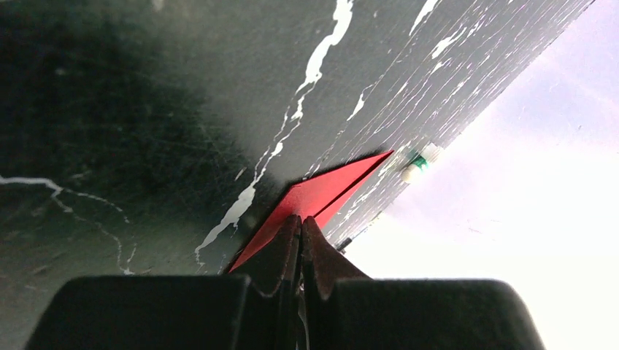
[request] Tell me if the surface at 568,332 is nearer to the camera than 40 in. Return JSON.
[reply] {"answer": true}
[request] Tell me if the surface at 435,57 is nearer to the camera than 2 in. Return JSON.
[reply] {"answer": false}
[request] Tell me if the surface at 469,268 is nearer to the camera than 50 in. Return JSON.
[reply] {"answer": true}
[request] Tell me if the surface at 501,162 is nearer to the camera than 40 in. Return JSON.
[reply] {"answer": true}
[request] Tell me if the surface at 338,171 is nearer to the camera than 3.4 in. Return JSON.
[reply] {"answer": false}
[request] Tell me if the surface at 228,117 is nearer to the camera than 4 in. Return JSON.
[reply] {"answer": true}
